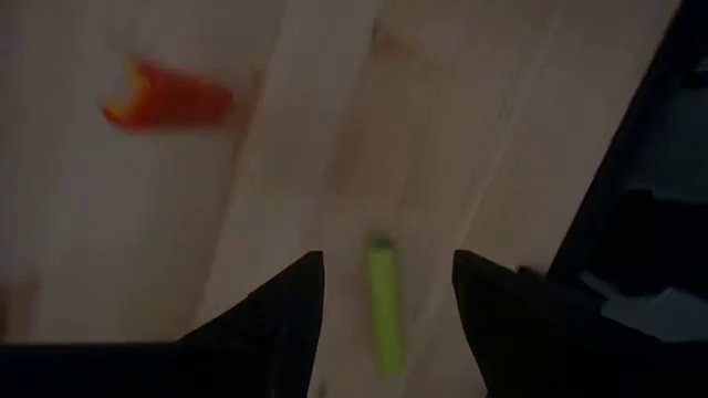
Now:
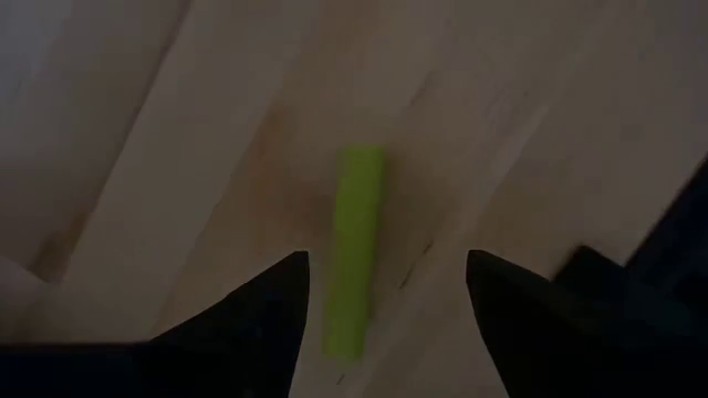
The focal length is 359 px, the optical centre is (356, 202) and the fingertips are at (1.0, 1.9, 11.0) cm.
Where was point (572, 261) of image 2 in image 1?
[518, 276]
